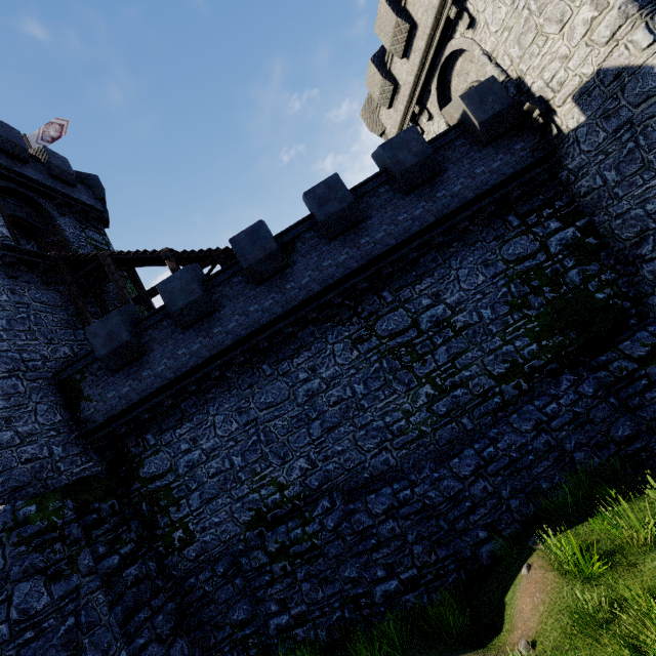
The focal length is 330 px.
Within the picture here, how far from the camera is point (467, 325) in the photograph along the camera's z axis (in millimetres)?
11125

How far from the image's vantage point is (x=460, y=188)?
36.3 feet

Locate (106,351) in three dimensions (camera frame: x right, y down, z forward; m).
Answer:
(-7.69, 0.80, 11.36)

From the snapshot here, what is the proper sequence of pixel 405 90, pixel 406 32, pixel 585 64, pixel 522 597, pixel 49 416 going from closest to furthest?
pixel 522 597, pixel 585 64, pixel 49 416, pixel 406 32, pixel 405 90

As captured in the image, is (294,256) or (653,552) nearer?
(653,552)

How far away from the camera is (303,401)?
11.5 metres

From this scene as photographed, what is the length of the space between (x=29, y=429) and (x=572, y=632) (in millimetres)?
14641

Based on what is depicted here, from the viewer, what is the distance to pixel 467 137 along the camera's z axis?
440 inches

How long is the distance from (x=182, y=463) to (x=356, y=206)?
428 inches

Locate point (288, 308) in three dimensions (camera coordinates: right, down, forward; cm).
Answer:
(-136, -69, 1127)

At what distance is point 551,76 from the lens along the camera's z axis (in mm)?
9883

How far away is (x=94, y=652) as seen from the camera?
7.67m

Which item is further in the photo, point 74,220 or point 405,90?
point 74,220

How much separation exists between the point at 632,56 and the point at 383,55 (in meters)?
10.7

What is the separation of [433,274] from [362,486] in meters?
7.63

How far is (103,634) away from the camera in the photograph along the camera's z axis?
8008 millimetres

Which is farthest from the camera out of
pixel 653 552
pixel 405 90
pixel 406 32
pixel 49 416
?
pixel 405 90

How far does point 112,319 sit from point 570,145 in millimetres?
16204

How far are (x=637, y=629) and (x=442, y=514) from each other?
551 centimetres

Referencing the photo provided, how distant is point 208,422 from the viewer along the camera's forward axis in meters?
11.8

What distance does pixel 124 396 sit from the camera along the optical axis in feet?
38.4

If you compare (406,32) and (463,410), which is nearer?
(463,410)

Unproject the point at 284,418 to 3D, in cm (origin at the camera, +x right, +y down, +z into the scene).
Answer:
(-153, 318, 1152)
